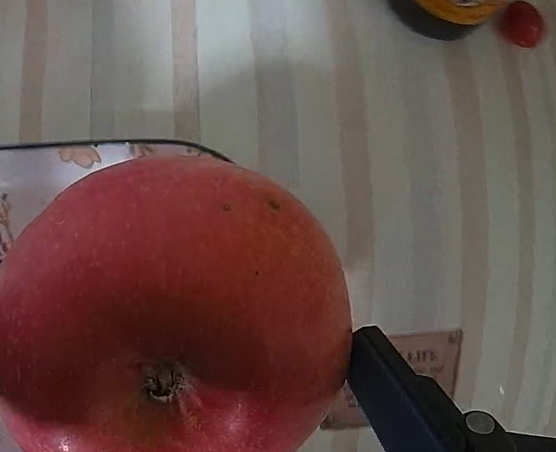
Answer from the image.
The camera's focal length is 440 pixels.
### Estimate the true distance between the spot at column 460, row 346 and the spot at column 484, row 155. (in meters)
approx. 0.09 m

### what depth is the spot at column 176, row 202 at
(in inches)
approx. 3 in

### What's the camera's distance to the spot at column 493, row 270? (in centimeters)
approx. 20 cm

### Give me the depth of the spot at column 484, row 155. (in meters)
approx. 0.20 m

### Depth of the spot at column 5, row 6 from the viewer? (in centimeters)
approx. 18 cm

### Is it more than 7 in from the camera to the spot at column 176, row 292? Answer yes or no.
no

